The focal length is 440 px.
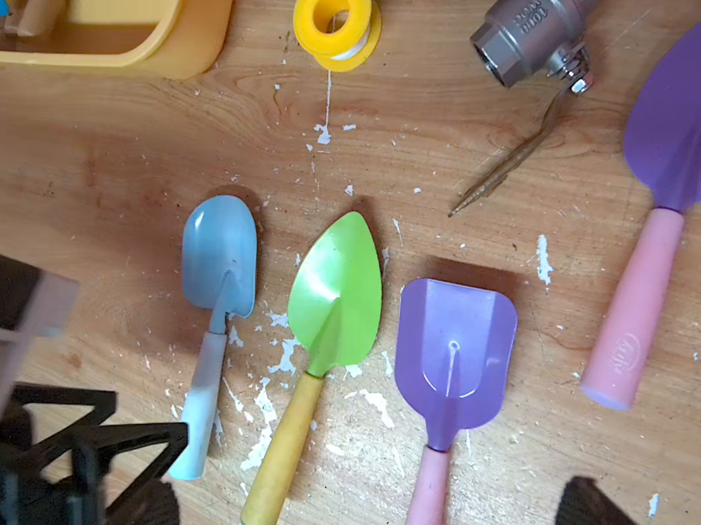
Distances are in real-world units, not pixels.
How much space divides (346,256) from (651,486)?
0.221 meters

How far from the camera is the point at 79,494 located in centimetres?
24.0

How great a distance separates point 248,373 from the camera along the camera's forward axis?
13.86 inches

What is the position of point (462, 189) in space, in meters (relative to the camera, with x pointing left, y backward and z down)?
(-0.075, -0.288, -0.045)

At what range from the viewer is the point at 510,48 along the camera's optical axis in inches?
9.51

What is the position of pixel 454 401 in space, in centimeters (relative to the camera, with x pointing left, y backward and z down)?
(-6.8, -28.3, 8.4)

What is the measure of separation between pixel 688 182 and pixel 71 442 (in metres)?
0.358

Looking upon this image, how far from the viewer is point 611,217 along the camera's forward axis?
25.2 centimetres

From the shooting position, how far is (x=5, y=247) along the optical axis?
476 mm

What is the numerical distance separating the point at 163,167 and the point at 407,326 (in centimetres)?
25.5

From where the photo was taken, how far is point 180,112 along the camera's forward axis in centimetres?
38.5

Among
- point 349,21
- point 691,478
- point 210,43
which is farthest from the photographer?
point 210,43

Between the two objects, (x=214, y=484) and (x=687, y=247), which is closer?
(x=687, y=247)

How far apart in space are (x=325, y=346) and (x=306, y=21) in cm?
21.5

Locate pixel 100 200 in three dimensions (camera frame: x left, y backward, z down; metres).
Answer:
(0.232, -0.421, -0.054)

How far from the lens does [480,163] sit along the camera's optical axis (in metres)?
0.283

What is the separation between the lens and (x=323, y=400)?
0.325 m

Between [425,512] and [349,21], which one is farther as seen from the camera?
[349,21]

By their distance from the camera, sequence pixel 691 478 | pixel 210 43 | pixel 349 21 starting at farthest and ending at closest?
pixel 210 43
pixel 349 21
pixel 691 478

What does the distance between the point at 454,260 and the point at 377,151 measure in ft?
0.299

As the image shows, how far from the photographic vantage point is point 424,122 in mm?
299

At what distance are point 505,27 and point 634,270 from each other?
0.143 m

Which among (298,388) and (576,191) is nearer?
(576,191)
